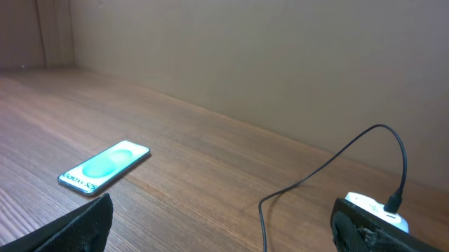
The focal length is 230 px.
1. What's the lateral misalignment of the phone relative to the jaws in mm?
210 mm to the left
2. what's the forward distance to the phone from the fingertips along the gripper's axis
I need it in mm.
217 mm
